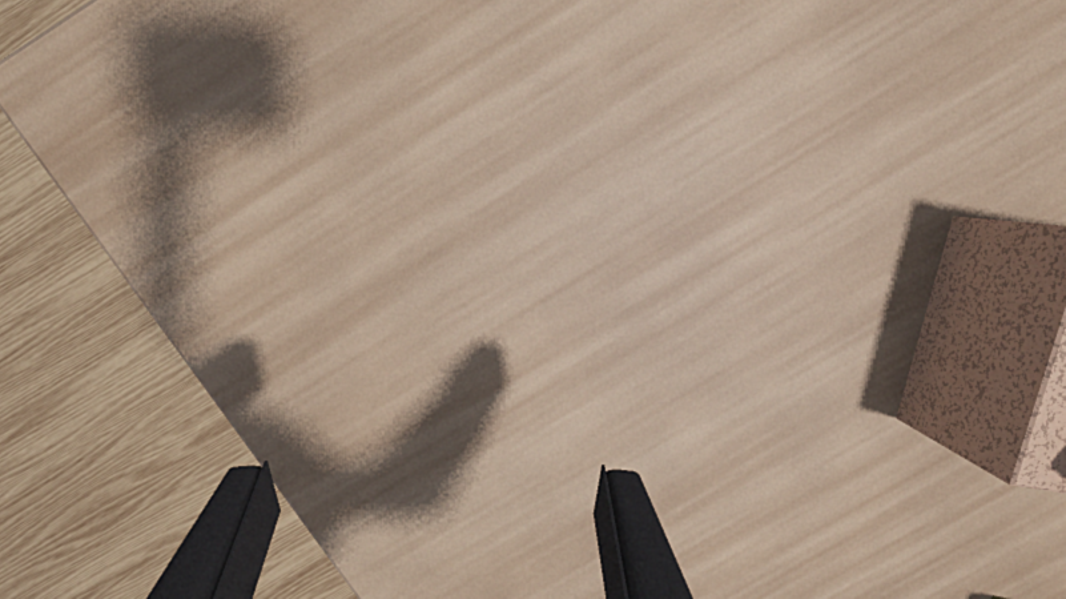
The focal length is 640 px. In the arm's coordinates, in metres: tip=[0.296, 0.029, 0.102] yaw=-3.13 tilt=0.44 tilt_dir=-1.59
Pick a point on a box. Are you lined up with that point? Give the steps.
Box: at (996, 352)
Spot straight below the gripper: (452, 380)
Error right in the picture ~ 0.154 m
Error up in the picture ~ 0.020 m
Picture right, in the arm's axes = (cos(yaw), sin(yaw)) = (cos(-3.13), sin(-3.13)) = (-1.000, -0.012)
Picture up, in the arm's axes = (-sin(yaw), cos(yaw)) = (0.012, -1.000)
Move = error right * picture right + error up * picture up = 0.154 * (-1.000, -0.012) + 0.020 * (0.012, -1.000) = (-0.154, -0.022) m
New position = tip + move = (0.296, 0.029) + (-0.154, -0.022) = (0.142, 0.007) m
Distance to move = sqrt((-0.154)**2 + (-0.022)**2) = 0.156 m
Lined up (within 0.02 m)? 0.156 >= 0.02, so no
